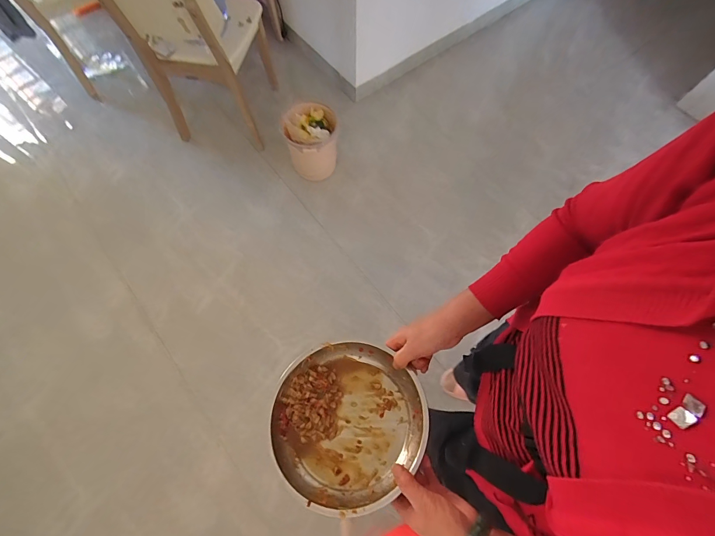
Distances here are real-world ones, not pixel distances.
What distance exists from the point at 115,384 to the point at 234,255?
62.7cm

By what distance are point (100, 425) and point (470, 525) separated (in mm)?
1336

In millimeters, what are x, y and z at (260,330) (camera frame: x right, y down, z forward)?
(-367, 236, 1290)

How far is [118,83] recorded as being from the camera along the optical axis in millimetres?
1721

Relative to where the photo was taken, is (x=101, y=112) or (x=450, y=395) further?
(x=101, y=112)

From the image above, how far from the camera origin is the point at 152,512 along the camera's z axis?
110.2 cm

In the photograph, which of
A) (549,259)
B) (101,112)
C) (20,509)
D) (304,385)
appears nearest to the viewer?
(549,259)

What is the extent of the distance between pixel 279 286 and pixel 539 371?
1.162m

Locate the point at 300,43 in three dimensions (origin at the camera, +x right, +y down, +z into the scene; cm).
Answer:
(-29.3, -114.5, 173.2)

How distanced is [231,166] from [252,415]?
1.062 meters

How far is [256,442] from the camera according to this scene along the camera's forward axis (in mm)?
1183

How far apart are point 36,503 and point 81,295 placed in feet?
2.304

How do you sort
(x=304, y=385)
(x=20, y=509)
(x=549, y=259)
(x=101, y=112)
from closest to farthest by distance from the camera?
(x=549, y=259), (x=304, y=385), (x=20, y=509), (x=101, y=112)

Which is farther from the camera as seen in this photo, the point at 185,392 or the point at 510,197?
the point at 510,197

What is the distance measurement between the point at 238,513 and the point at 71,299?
1.031m

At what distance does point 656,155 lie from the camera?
0.990 feet

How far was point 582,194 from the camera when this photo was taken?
1.348 ft

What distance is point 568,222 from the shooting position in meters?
0.404

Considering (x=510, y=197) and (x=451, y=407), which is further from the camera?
(x=510, y=197)

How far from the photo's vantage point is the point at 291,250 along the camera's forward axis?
4.644 ft

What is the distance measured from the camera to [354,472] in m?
0.471

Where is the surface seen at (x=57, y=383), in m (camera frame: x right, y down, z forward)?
(-1.099, 0.424, 1.242)

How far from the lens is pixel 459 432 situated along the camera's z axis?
65.3 centimetres
